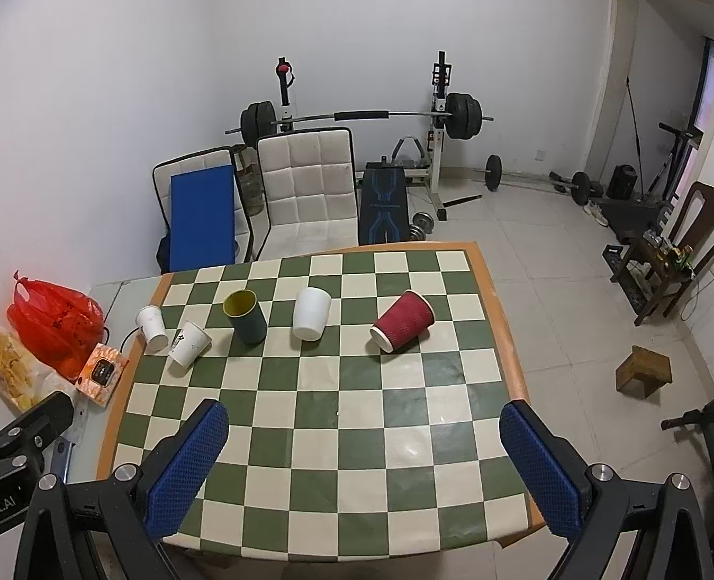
- camera-to-surface at column 180, row 252 distance: 1.24m.
- the surface at column 279, row 232 camera range: 1.45m.
- the surface at column 153, row 273 observed depth: 1.28m.
- the surface at column 414, row 92 depth value: 2.11m.
- more remote of the surface at column 544, row 337 and the surface at column 253, row 123: The surface at column 253, row 123.
- the surface at column 280, row 70 distance from lens: 1.67m.
